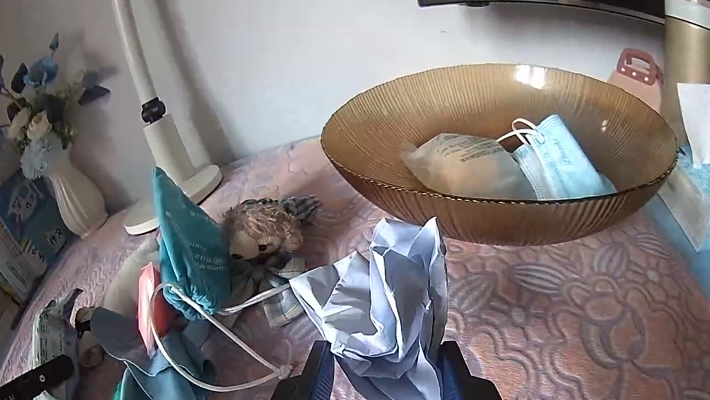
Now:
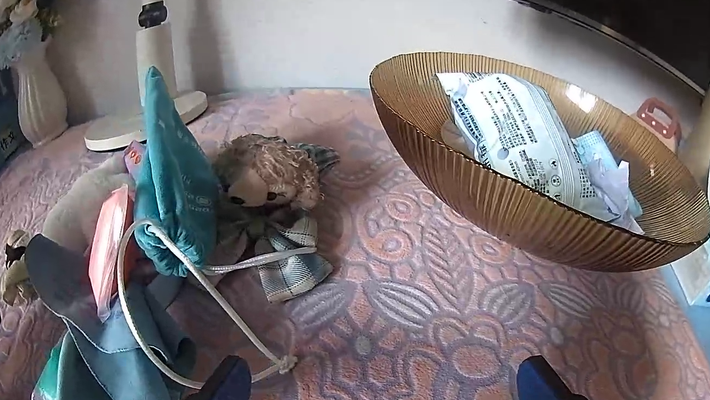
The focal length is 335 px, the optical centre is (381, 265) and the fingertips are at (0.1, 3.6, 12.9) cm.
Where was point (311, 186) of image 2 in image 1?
[290, 233]
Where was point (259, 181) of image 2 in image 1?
[248, 239]
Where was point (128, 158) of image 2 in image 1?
[158, 238]
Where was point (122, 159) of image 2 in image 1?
[155, 239]
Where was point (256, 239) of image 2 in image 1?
[259, 282]
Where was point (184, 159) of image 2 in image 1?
[198, 232]
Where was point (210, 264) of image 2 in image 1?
[223, 307]
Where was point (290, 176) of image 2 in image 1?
[271, 229]
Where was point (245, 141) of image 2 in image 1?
[235, 210]
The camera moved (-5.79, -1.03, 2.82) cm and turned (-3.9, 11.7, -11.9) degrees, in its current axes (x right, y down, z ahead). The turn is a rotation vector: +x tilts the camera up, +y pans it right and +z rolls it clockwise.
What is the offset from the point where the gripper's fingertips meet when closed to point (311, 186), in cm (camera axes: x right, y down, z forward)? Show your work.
Match in image 1: (290, 233)
Lens distortion: small
Corrected for the turn = (290, 233) rotated by (3.9, -11.7, 11.9) degrees = (222, 179)
Disparity in x = 222 - 311 = -89 px
Pixels from centre = 222 - 381 = -159 px
Depth = (focal length * move right - pixels from centre * move ahead) / disparity = (335 * (-5.79) - (-159) * 2.82) / (-89) = (-1939.65 - (-448.38)) / (-89) = -1491.27 / (-89) = 16.8 cm
Right of the camera = (x - centre x) * depth / focal length = (311 - 381) * 16.8 / 335 = -3.5 cm
Down from the camera = (y - centre y) * depth / focal length = (186 - 265) * 16.8 / 335 = -4.0 cm
Offset = (right, down, depth) - fingertips = (-3.5, -4.0, 16.8) - (0.1, 3.6, 12.9) = (-3.6, -7.6, 3.9) cm
Between the fingers? no
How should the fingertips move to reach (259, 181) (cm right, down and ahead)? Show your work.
Match in image 1: (248, 239)
Lens distortion: small
Corrected for the turn = (248, 239) rotated by (3.9, -11.7, 11.9) degrees = (171, 174)
Disparity in x = 171 - 259 = -88 px
Pixels from centre = 171 - 381 = -210 px
Depth = (focal length * move right - pixels from centre * move ahead) / disparity = (335 * (-5.79) - (-210) * 2.82) / (-88) = (-1939.65 - (-592.2)) / (-88) = -1347.45 / (-88) = 15.3 cm
Right of the camera ≈ -6.0 cm
Down from the camera ≈ -4.1 cm
Offset = (right, down, depth) - fingertips = (-6.0, -4.1, 15.3) - (0.1, 3.6, 12.9) = (-6.1, -7.7, 2.4) cm
Between the fingers? no
